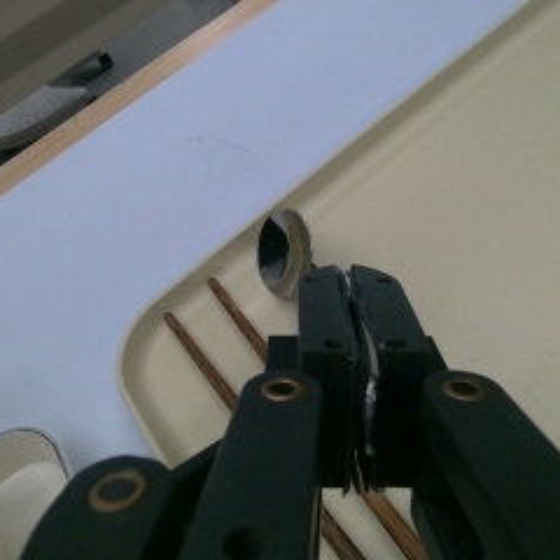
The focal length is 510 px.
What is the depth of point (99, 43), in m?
1.307
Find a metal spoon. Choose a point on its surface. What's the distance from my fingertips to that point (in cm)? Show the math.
Where the fingertips would meet: at (335, 313), depth ~ 11.4 cm
Metal spoon: at (285, 250), depth ~ 19.6 cm
Ahead = object depth - fingertip depth = 19.6 - 11.4 = 8.2 cm
Right of the fingertips ~ -1.2 cm
Down from the fingertips ~ -1.9 cm
Distance = sqrt(ahead**2 + right**2 + down**2) = sqrt(8.2**2 + (-1.2)**2 + (-1.9)**2) = 8.5 cm
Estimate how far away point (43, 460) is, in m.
0.204
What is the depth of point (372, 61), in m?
0.313
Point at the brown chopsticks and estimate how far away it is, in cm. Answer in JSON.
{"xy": [204, 365], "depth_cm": 20.6}
